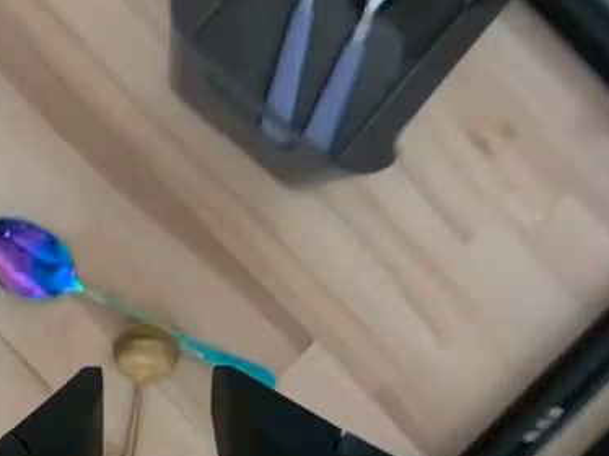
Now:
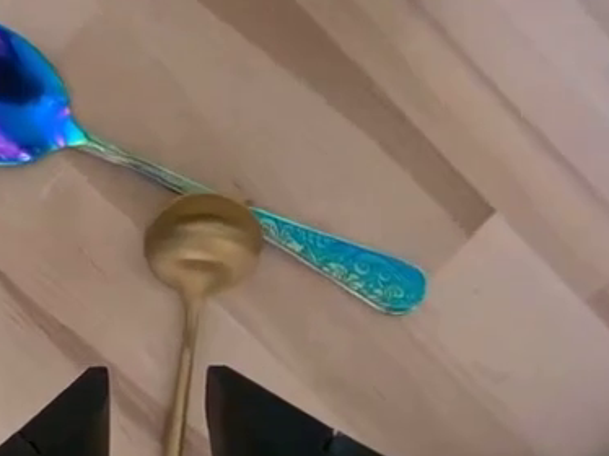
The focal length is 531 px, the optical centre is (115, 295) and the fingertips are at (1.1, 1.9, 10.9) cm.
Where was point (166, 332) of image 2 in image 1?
[123, 403]
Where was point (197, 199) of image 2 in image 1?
[144, 326]
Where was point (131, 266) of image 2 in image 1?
[105, 363]
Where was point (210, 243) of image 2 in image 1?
[150, 352]
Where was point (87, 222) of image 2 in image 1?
[80, 336]
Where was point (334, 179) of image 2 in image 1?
[223, 318]
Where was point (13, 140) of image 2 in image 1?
[43, 288]
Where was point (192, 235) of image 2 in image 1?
[140, 346]
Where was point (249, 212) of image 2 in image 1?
[172, 335]
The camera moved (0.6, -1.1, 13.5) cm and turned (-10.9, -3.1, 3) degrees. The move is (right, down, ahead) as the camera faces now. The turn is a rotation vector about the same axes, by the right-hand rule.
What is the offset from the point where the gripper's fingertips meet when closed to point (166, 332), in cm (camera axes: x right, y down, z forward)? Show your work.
Same point in image 1: (123, 403)
Lens distortion: small
Corrected for the turn = (123, 403) rotated by (10.9, 3.1, -3) degrees = (154, 299)
Shift in y = 299 - 332 = -33 px
Pixels from centre = 299 - 295 = 4 px
Depth = (focal length × move down - pixels from centre × move ahead) / shift = (531 × (-1.1) - 4 × 13.5) / (-33) = (-584.1 - 54) / (-33) = -638.1 / (-33) = 19.3 cm
Right of the camera = (x - centre x) × depth / focal length = (166 - 115) × 19.3 / 531 = 1.9 cm
Down from the camera = (y - centre y) × depth / focal length = (332 - 295) × 19.3 / 531 = 1.3 cm
Offset = (right, down, depth) - fingertips = (1.9, 1.3, 19.3) - (1.1, 1.9, 10.9) = (0.8, -0.6, 8.4) cm
Between the fingers? no
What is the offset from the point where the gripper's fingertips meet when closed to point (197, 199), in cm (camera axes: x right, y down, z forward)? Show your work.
Same point in image 1: (144, 326)
Lens distortion: small
Corrected for the turn = (144, 326) rotated by (10.9, 3.1, -3) degrees = (172, 222)
Shift in x = 172 - 197 = -25 px
Pixels from centre = 172 - 115 = 57 px
Depth = (focal length × move right - pixels from centre × move ahead) / shift = (531 × 0.6 - 57 × 13.5) / (-25) = (318.6 - 769.5) / (-25) = -450.9 / (-25) = 18.0 cm
Right of the camera = (x - centre x) × depth / focal length = (197 - 115) × 18.0 / 531 = 2.8 cm
Down from the camera = (y - centre y) × depth / focal length = (199 - 295) × 18.0 / 531 = -3.3 cm
Offset = (right, down, depth) - fingertips = (2.8, -3.3, 18.0) - (1.1, 1.9, 10.9) = (1.7, -5.2, 7.1) cm
Between the fingers? no
